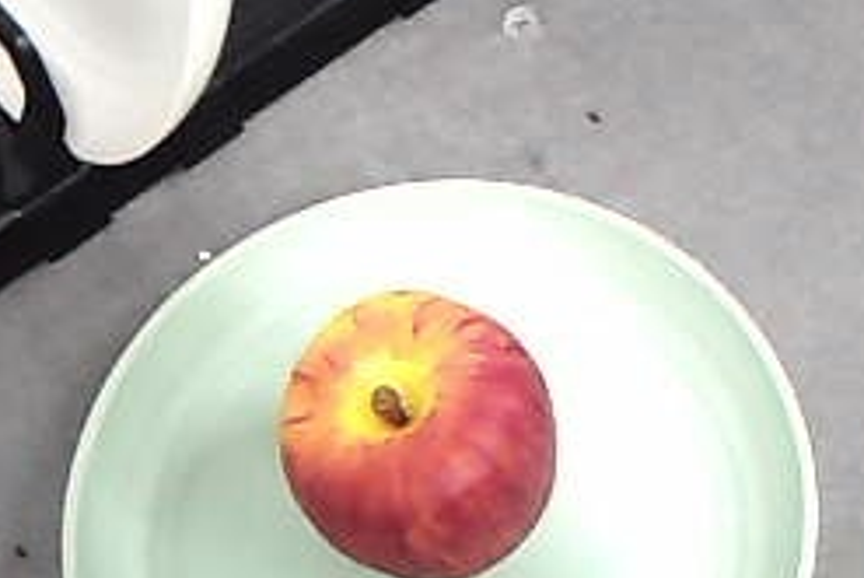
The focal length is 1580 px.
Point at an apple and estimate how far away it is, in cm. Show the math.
Location: (421, 418)
Edges: (281, 436), (554, 436)
Apparent span = 554 − 281 = 273 px
Physical span ≈ 6.8 cm
Depth = focal length × physical span / apparent span = 1580 × 6.8 / 273 = 39.4 cm
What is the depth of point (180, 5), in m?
0.424
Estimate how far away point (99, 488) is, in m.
0.431
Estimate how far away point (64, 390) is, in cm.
46.9
